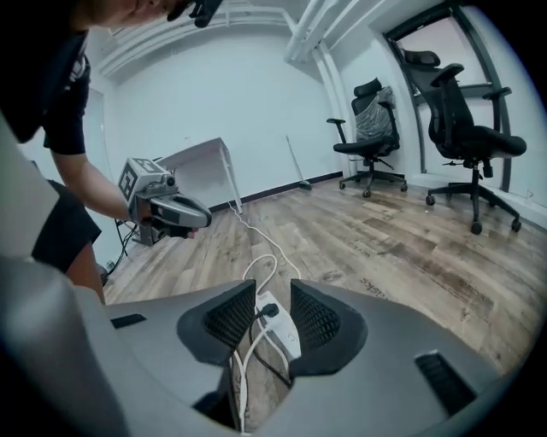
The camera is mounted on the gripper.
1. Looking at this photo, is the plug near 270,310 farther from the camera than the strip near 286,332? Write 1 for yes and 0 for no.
1
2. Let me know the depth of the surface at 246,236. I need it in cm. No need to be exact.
Roughly 83 centimetres
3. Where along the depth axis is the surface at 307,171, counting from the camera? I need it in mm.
Roughly 1855 millimetres
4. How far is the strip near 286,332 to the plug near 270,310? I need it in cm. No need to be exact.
Roughly 7 centimetres
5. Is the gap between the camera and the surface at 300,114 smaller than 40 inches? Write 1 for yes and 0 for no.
0
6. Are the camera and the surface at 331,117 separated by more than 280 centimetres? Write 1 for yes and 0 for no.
0
